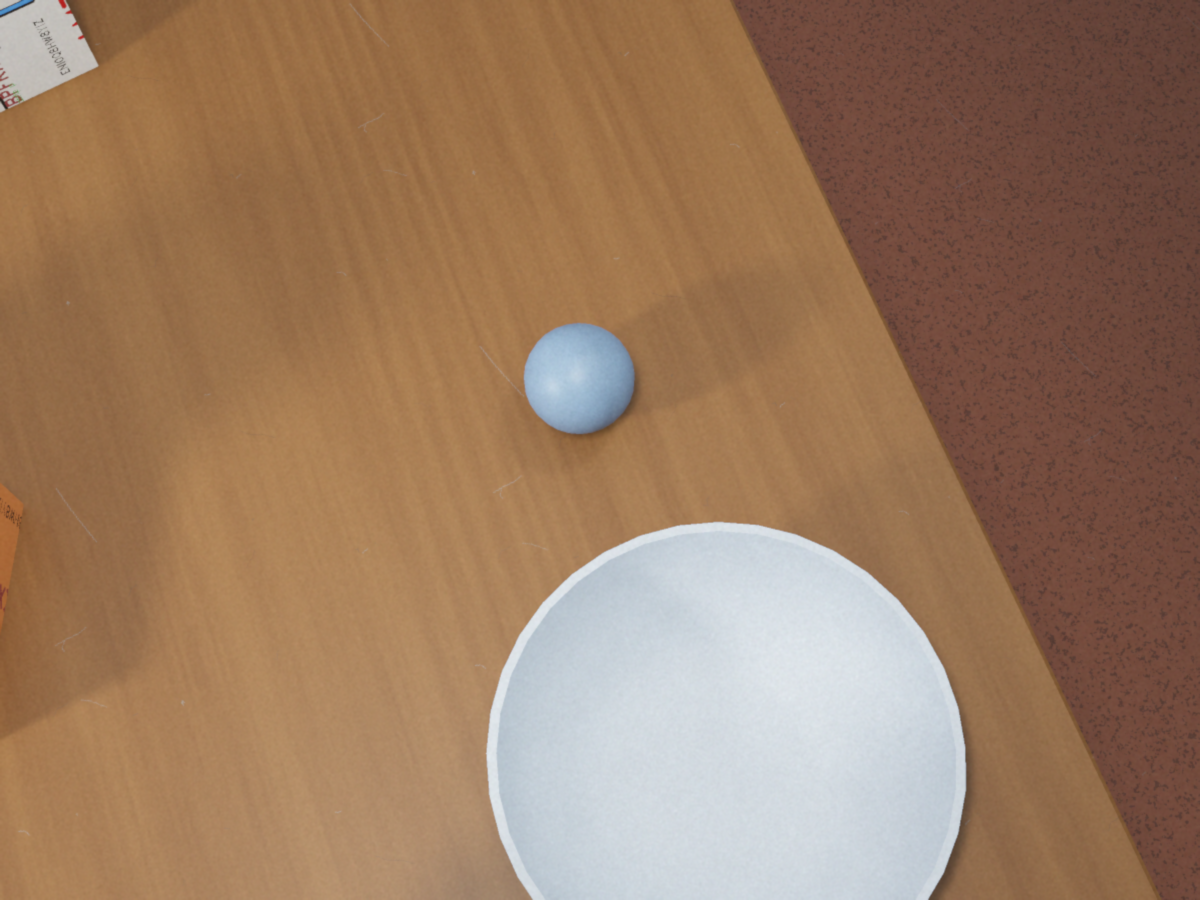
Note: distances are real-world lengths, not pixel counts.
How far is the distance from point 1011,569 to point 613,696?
3.205 feet

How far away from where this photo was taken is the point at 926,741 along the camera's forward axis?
516 millimetres

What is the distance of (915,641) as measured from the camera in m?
0.516

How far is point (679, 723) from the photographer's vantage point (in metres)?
0.543

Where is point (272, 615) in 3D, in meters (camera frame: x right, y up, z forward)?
(-0.116, -0.058, 0.558)

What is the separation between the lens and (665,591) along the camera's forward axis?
54.1 cm

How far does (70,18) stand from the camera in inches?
23.71

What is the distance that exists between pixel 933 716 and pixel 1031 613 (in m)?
0.963

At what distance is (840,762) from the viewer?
1.764 feet

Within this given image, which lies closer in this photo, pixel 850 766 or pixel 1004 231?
pixel 850 766

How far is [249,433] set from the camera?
0.582 metres

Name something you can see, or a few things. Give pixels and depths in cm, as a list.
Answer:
- ball (579,378): 54.9 cm

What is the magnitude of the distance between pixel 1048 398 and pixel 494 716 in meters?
1.109

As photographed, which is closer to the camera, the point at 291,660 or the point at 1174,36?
the point at 291,660

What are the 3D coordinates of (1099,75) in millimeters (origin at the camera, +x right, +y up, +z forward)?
(515, 386, 1627)

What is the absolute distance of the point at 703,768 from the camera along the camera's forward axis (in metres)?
0.538

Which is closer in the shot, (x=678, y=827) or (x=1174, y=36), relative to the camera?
(x=678, y=827)

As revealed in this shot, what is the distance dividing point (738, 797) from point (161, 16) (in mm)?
386
